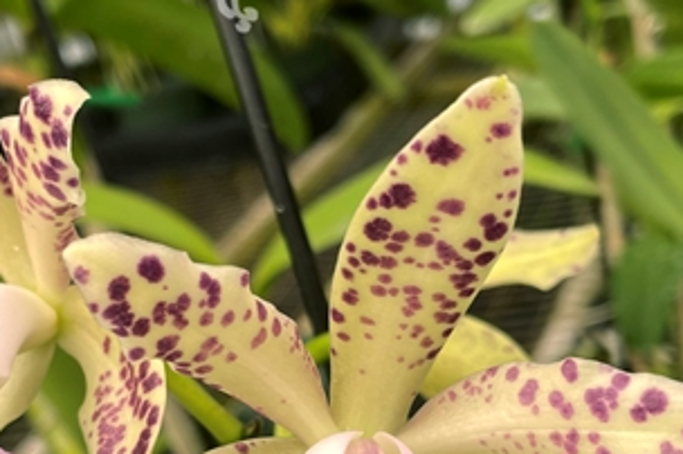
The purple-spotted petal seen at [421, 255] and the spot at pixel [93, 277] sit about 0.04 m from each other.
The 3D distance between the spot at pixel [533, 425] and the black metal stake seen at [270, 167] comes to 0.05 m.
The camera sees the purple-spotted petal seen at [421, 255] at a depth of 0.20 m.
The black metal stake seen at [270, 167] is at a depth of 0.23 m.
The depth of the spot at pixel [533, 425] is 0.20 m.
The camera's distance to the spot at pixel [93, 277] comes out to 0.18 m.
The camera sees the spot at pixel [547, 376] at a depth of 0.20 m.
